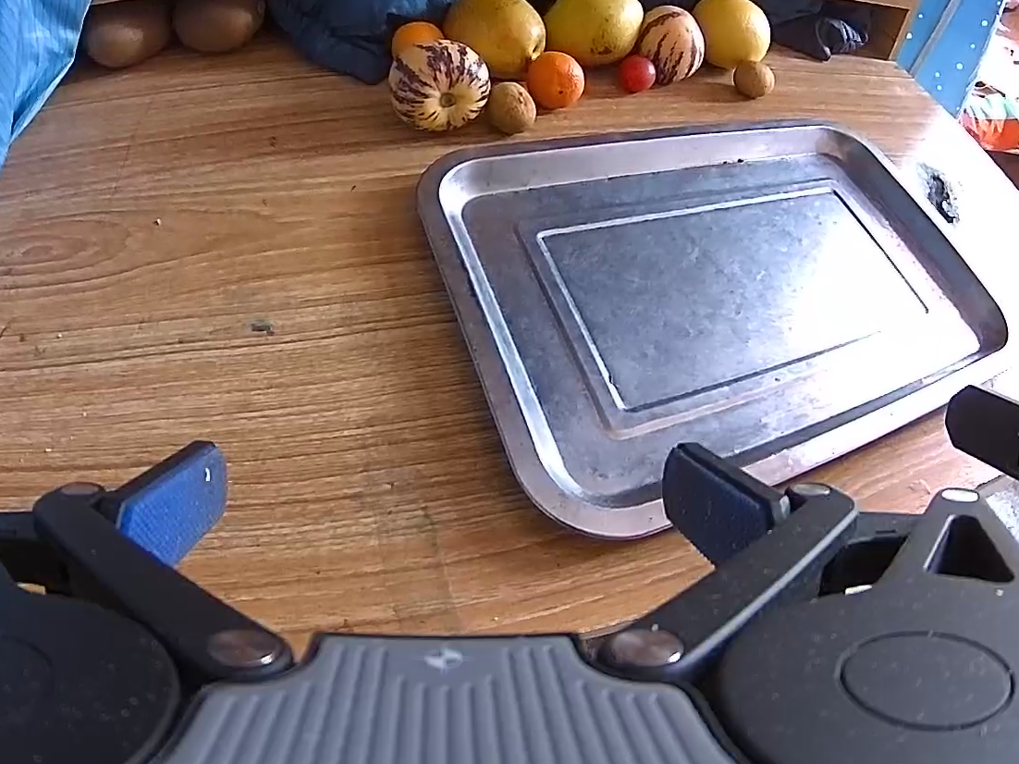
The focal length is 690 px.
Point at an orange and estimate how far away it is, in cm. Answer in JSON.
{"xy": [555, 77], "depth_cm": 37.2}
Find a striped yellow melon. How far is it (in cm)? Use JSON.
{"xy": [672, 43], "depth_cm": 39.6}
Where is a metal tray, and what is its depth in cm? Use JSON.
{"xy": [755, 294], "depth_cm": 30.4}
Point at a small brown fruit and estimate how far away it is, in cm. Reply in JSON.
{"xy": [513, 110], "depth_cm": 35.7}
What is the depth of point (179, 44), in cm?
41.8
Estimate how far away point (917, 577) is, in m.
0.06
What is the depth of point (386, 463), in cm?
23.9
